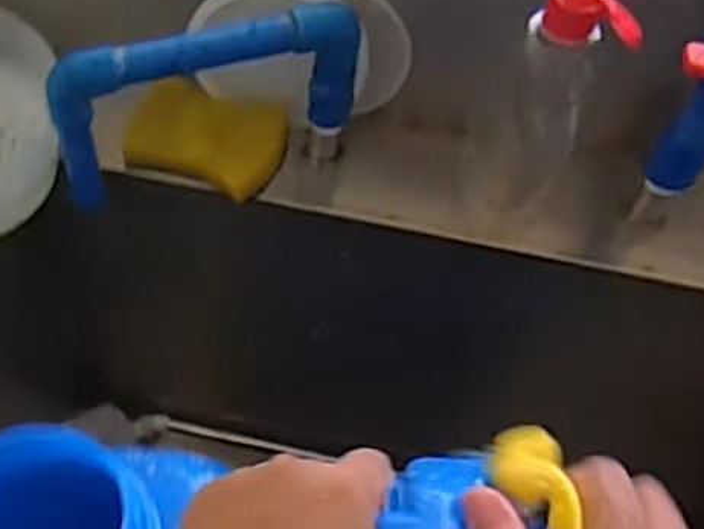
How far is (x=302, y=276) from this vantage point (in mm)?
933

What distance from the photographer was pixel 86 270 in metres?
0.860

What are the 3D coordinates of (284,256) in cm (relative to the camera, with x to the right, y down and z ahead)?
(-7.0, -0.7, 92.8)

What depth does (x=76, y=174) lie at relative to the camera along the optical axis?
1.810 feet

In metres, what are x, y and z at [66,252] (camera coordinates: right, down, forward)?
(-0.270, -0.014, 0.848)

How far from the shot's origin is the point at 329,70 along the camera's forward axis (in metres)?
0.570

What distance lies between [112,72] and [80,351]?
1.412ft

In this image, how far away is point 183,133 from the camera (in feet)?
2.001

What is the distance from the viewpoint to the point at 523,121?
548mm

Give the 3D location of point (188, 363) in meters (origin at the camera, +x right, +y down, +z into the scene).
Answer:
(-0.165, 0.099, 0.916)

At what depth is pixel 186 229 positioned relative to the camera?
2.949 ft

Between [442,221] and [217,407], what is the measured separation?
402mm

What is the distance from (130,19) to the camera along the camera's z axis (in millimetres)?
613

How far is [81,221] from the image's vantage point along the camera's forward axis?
85.5cm
